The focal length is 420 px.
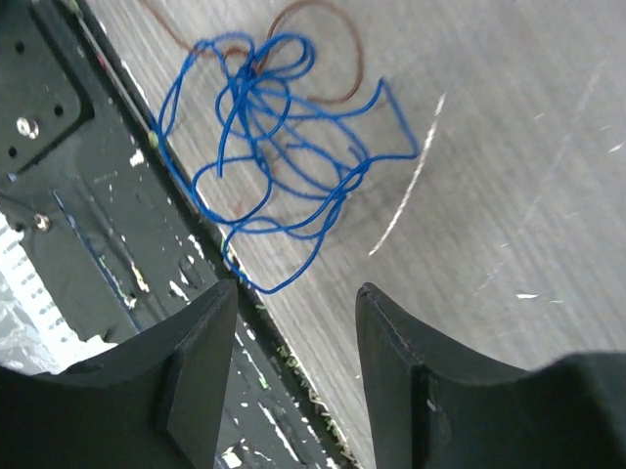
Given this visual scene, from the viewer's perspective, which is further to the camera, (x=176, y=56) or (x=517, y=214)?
(x=176, y=56)

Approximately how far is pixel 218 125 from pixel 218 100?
0.012 meters

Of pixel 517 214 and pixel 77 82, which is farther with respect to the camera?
pixel 77 82

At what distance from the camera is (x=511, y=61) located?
182mm

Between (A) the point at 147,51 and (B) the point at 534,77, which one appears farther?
(A) the point at 147,51

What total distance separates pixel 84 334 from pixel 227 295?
17.0 cm

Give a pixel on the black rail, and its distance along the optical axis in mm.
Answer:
[67,194], 238 mm

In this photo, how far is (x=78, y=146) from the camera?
9.14 inches

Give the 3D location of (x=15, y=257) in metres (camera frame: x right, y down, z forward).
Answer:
(-0.182, 0.014, 0.251)

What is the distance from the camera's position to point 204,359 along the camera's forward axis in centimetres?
9.7

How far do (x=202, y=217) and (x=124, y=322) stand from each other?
7.9cm

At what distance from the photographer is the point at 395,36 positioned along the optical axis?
190 mm

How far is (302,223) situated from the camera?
20.9cm

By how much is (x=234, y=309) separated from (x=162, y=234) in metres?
0.108

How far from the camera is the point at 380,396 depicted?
10.2cm

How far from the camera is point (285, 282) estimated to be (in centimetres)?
21.7

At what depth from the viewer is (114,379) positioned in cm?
6.1

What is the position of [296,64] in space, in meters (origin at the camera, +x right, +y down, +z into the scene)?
(-0.008, -0.080, 0.201)
